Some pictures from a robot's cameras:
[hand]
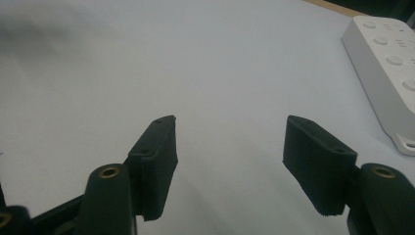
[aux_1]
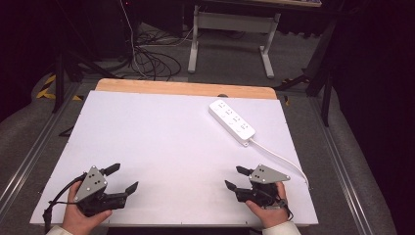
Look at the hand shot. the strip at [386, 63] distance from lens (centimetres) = 21.9
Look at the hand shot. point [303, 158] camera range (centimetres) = 8.5
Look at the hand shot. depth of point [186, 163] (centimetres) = 17.0
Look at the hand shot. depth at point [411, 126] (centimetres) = 17.4
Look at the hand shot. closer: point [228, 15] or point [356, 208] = point [356, 208]
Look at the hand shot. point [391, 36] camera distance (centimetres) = 25.5
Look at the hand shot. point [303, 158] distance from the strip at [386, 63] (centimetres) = 21.3
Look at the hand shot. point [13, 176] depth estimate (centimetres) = 15.8
